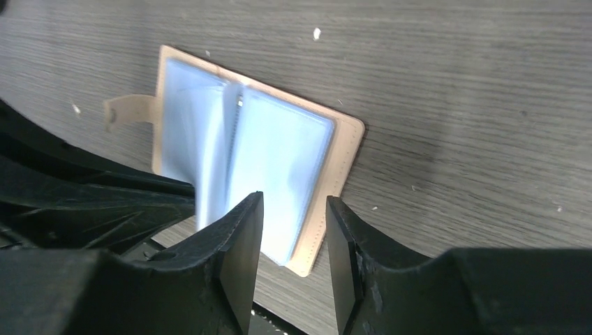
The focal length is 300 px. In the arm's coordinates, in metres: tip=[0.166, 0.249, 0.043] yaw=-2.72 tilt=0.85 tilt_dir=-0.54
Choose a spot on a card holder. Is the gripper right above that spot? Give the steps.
Card holder: pixel (210, 105)
Where the gripper would land: (318, 189)
Offset right in the picture ≈ -0.077 m
Offset up in the picture ≈ 0.046 m
Picture right, in the arm's axes = (cos(yaw), sin(yaw)) = (cos(-2.72), sin(-2.72)) = (-0.912, -0.409)
Picture up, in the arm's axes = (-sin(yaw), cos(yaw)) = (0.409, -0.912)
Move = offset right × picture right + offset up × picture up = -0.077 × (-0.912, -0.409) + 0.046 × (0.409, -0.912) = (0.089, -0.010) m
Target = tip + move = (0.166, 0.249) + (0.089, -0.010) = (0.255, 0.239) m
Distance to move = √(0.089² + (-0.010)²) = 0.090 m
Lined up (within 0.02 m)? 0.090 ≥ 0.02, so no
